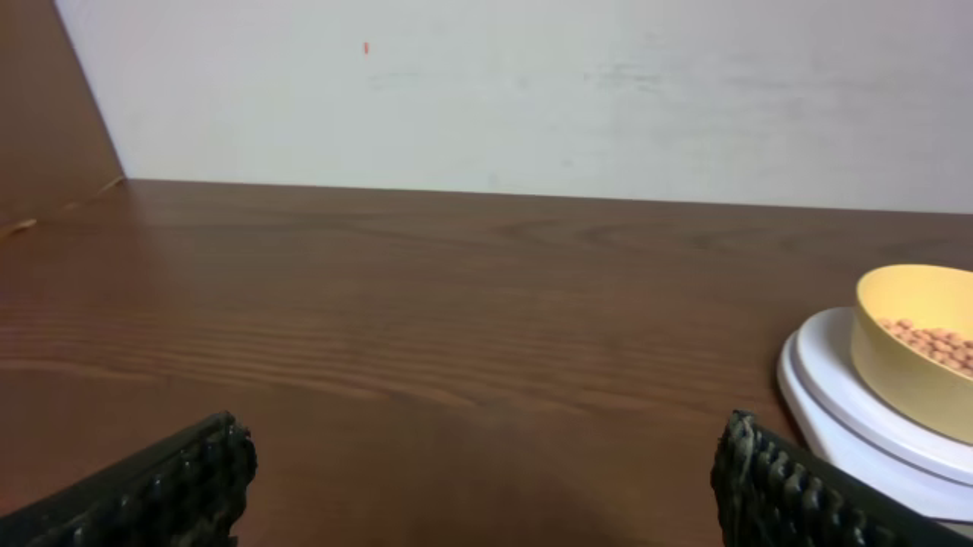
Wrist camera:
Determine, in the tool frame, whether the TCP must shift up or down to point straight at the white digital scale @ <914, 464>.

down

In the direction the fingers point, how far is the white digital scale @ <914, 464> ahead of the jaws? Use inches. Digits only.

4.4

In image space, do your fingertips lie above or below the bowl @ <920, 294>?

below

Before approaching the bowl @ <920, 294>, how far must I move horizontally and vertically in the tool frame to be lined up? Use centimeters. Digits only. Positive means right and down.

27.2, 7.5

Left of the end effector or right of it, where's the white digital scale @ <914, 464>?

right

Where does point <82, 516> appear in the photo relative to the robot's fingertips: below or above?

below

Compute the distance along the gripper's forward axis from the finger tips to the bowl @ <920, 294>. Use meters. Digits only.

0.203

